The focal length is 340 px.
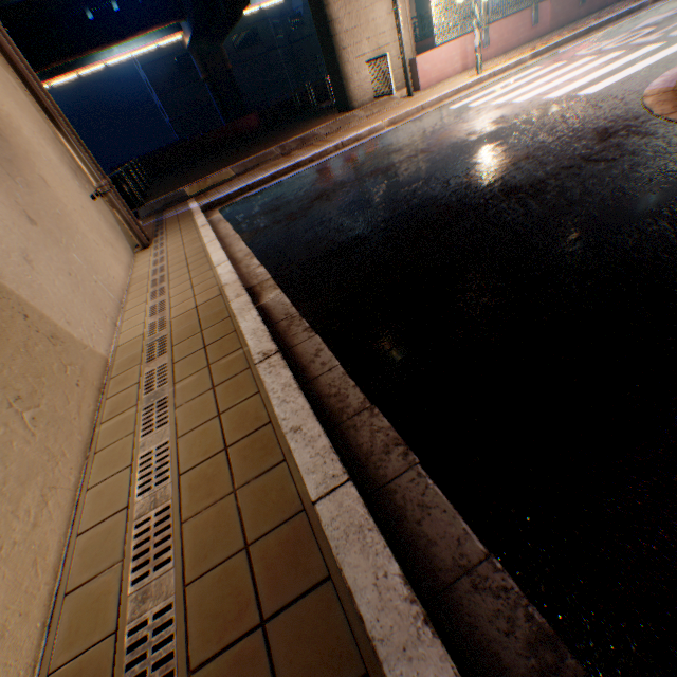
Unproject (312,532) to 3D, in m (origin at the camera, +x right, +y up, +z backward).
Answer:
(-0.13, -0.94, -1.64)

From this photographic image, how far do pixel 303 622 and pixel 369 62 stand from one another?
1536cm

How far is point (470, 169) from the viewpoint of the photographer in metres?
5.32

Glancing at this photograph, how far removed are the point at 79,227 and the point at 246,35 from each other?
5359 centimetres

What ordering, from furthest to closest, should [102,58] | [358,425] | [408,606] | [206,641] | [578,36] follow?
[102,58] > [578,36] > [358,425] > [206,641] > [408,606]

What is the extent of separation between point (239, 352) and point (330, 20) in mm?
13626

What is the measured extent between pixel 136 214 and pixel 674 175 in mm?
12381

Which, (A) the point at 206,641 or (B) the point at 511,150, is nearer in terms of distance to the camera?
(A) the point at 206,641

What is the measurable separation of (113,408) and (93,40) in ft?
107

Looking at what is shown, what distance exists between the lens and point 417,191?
17.4 ft

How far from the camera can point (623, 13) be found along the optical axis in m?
11.6

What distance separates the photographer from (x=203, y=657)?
1400 mm

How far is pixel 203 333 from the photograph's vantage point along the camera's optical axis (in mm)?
3545

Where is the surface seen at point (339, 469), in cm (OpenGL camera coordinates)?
(0, -72, -186)

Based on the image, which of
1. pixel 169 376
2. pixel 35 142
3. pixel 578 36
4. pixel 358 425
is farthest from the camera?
pixel 578 36

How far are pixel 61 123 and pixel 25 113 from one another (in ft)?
1.55

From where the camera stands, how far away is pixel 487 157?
18.1 ft

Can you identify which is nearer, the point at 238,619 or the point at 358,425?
the point at 238,619

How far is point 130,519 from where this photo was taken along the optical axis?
2.04 meters

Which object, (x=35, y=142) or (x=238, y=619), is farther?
(x=35, y=142)

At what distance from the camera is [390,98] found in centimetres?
1206

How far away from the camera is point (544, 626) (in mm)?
1301

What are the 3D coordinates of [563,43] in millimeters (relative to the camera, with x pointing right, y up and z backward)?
(7419, 9723, -11172)
